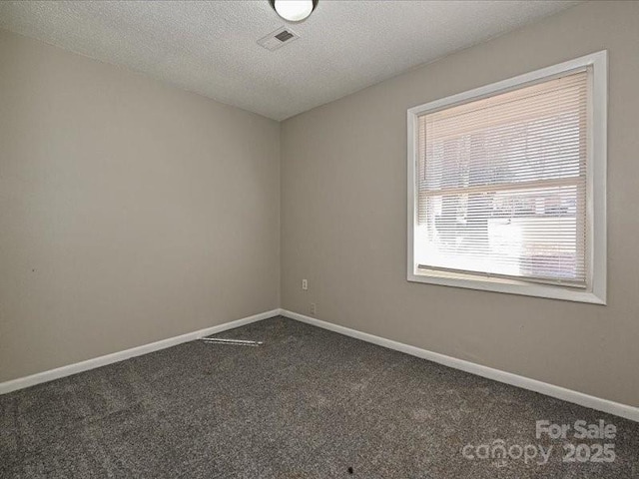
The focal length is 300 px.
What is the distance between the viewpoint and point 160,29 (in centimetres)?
218

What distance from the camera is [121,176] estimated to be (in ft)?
8.91

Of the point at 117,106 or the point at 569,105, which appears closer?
the point at 569,105

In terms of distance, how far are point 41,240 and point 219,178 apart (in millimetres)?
1656

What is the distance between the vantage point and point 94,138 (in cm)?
256

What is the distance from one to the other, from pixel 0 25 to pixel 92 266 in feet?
6.01

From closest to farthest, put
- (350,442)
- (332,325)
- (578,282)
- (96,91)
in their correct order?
(350,442) < (578,282) < (96,91) < (332,325)

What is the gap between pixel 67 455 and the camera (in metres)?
1.56

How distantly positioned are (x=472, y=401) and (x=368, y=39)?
2729 millimetres

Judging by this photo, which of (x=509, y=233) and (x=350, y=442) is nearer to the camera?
(x=350, y=442)

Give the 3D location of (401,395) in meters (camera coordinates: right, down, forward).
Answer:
(0.58, 1.10, 2.11)

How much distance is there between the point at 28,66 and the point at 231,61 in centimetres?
148

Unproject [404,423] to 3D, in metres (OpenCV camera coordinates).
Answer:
(0.51, 1.11, 1.81)

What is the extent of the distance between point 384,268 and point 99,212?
2645 millimetres

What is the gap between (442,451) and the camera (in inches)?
62.2

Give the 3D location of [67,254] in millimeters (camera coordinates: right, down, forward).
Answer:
(-2051, 126, 2439)

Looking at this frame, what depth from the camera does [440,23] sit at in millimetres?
2127

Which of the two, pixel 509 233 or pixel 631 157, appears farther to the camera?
pixel 509 233

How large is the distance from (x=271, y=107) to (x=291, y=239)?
1627 mm

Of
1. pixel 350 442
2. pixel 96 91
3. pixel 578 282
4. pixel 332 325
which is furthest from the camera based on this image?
pixel 332 325

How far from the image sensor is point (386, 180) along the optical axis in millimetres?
2953

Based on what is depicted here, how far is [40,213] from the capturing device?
231 cm

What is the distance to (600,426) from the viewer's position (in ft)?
5.77
